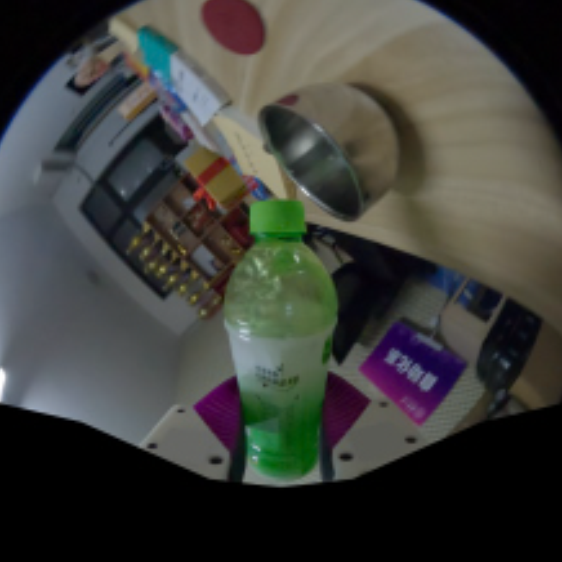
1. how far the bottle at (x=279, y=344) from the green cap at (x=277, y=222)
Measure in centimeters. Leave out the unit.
4.9
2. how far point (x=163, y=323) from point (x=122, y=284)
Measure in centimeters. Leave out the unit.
96.7
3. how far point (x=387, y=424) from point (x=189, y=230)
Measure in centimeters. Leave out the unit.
304.5
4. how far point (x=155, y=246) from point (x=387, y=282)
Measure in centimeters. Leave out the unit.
288.8
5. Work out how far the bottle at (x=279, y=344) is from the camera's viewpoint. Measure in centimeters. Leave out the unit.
8.3
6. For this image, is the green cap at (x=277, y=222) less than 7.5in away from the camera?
yes
